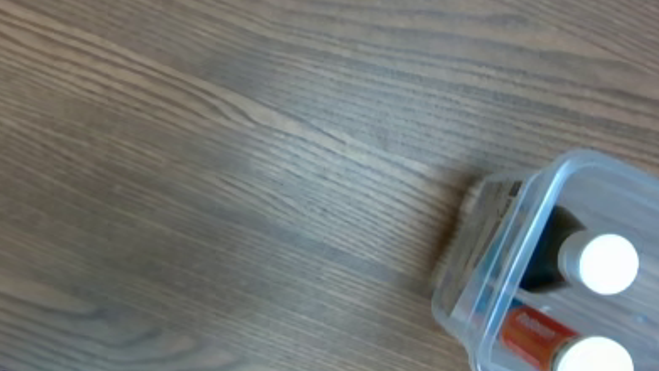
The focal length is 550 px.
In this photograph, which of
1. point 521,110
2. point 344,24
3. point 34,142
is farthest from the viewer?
point 521,110

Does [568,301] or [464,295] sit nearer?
[464,295]

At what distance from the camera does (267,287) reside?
360 millimetres

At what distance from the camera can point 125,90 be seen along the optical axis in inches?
13.43

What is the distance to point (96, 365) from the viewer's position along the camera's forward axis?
34.0 cm

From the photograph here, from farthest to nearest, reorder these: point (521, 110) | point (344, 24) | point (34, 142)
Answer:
point (521, 110), point (344, 24), point (34, 142)

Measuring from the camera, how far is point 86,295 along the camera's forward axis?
0.338m

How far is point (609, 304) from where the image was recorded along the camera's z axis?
1.333ft

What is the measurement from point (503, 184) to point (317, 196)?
11.8 centimetres

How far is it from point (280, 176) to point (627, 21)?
0.263m

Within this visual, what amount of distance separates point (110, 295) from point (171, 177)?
0.284 feet

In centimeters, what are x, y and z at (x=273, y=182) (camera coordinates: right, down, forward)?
(-3.7, -0.1, 36.0)

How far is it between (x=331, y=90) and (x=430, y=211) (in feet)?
0.346

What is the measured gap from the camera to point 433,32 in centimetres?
37.8

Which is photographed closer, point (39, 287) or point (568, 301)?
point (39, 287)

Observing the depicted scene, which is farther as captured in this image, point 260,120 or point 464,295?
point 260,120

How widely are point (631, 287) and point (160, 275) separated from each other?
32.9 centimetres

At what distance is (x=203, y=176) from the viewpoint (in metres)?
0.351

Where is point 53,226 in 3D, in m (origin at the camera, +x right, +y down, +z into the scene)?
(-0.177, 0.026, 0.334)

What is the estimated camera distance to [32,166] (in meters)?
0.331

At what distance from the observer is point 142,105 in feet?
1.126

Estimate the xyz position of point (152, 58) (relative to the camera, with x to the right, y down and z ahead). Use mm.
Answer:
(-114, -81, 344)

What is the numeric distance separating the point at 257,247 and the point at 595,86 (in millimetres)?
258
